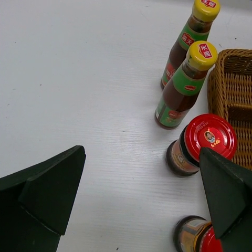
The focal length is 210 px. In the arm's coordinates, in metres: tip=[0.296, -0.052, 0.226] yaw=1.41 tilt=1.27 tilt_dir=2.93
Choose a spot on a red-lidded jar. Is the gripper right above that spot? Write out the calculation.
Red-lidded jar: pixel (209, 137)
Where the gripper would land: (125, 184)
Offset right in the image ≈ 0.092 m
Offset up in the image ≈ 0.042 m
Image right, in the arm's axes = (cos(yaw), sin(yaw)) = (cos(1.41), sin(1.41)) = (0.160, 0.987)
Image up, in the arm's axes = (-sin(yaw), cos(yaw)) = (-0.987, 0.160)
Move = offset right * image right + offset up * image up = 0.092 * (0.160, 0.987) + 0.042 * (-0.987, 0.160) = (-0.027, 0.098) m
New position = tip + move = (0.296, -0.052) + (-0.027, 0.098) = (0.269, 0.046) m
Length of the move = sqrt((-0.027)^2 + 0.098^2) = 0.102 m
Lined up (within 0.02 m)? 0.102 >= 0.02, so no
